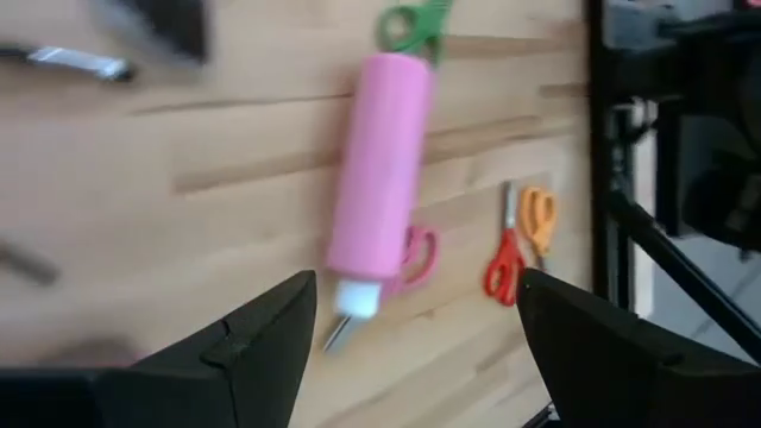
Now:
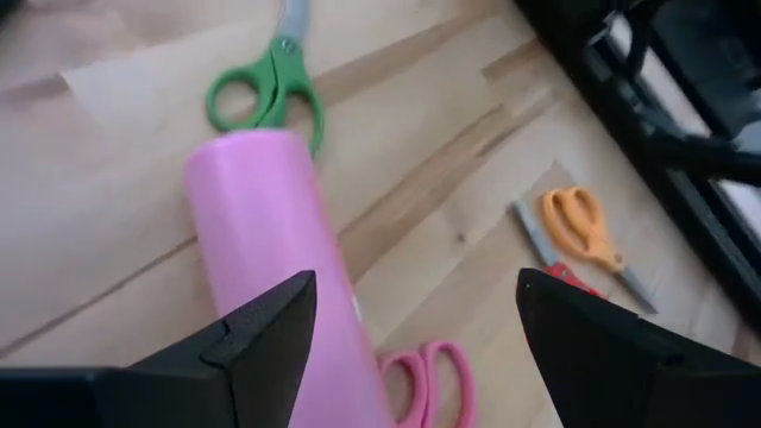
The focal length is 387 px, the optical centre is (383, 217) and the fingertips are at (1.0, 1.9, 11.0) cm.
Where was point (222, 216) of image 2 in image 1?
[374, 99]
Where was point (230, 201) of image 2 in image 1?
[383, 92]
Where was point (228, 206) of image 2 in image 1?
[381, 94]
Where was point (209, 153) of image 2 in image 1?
[384, 61]
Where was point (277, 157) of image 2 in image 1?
[417, 80]
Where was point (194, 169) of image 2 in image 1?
[372, 63]
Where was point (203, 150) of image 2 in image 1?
[385, 56]
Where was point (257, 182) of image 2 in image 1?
[404, 89]
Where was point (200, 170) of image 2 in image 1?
[375, 66]
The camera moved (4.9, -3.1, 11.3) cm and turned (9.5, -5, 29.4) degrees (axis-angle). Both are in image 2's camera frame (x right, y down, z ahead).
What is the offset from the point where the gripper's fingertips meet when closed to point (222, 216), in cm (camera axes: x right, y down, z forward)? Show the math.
In image 1: (374, 99)
Lens distortion: small
Corrected for the turn = (374, 99) rotated by (-9.5, 5, -29.4) degrees = (367, 174)
Shift in x = 367 - 222 = 145 px
Pixels from centre = 367 - 383 = -16 px
Depth = (focal length * move right - pixels from centre * move ahead) / shift = (387 * 4.9 - (-16) * 11.3) / 145 = (1896.3 - (-180.8)) / 145 = 2077.1 / 145 = 14.3 cm
Right of the camera = (x - centre x) * depth / focal length = (222 - 383) * 14.3 / 387 = -5.9 cm
Down from the camera = (y - centre y) * depth / focal length = (216 - 217) * 14.3 / 387 = 0.0 cm
From the fingertips = (right, down, depth) - fingertips = (-5.9, 0.0, 14.3) - (1.0, 1.9, 11.0) = (-6.9, -1.9, 3.3) cm
Between the fingers? no
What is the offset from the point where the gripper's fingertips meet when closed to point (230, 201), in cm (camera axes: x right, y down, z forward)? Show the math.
In image 1: (383, 92)
Lens distortion: small
Corrected for the turn = (383, 92) rotated by (-9.5, 5, -29.4) degrees = (372, 164)
Shift in x = 372 - 230 = 142 px
Pixels from centre = 372 - 383 = -11 px
Depth = (focal length * move right - pixels from centre * move ahead) / shift = (387 * 4.9 - (-11) * 11.3) / 142 = (1896.3 - (-124.3)) / 142 = 2020.6 / 142 = 14.2 cm
Right of the camera = (x - centre x) * depth / focal length = (230 - 383) * 14.2 / 387 = -5.6 cm
Down from the camera = (y - centre y) * depth / focal length = (201 - 217) * 14.2 / 387 = -0.6 cm
From the fingertips = (right, down, depth) - fingertips = (-5.6, -0.6, 14.2) - (1.0, 1.9, 11.0) = (-6.6, -2.5, 3.2) cm
Between the fingers? no
